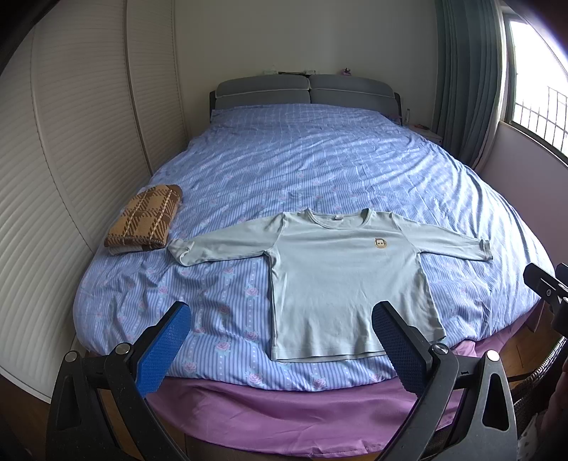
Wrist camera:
Q1. The blue striped floral cover at x=302, y=160 — depth (meters)? Number only.
A1. 0.810

Q2. The small pale green long-sleeved shirt at x=341, y=270 — depth (meters)? Number only.
A2. 0.443

Q3. How far is the blue striped floral cover at x=302, y=160 located from the surface at x=295, y=85 (meters)? Number only.
A3. 1.431

Q4. The surface at x=301, y=411 is how far from the camera (meters)? Number only.
A4. 0.257

Q5. Work out which of the purple sheet at x=284, y=408 and the surface at x=354, y=81 is closer to the camera.
A5. purple sheet at x=284, y=408

Q6. Which is closer to where the photo was taken from, the folded brown plaid garment at x=146, y=222 or the surface at x=136, y=123?
A6. folded brown plaid garment at x=146, y=222

Q7. which of the surface at x=295, y=85 and the surface at x=249, y=399 does the camera see from farther away
A7. surface at x=295, y=85

Q8. If I'm looking through this camera, how far away is the surface at x=232, y=202 (meters)? Number only.
A8. 0.610

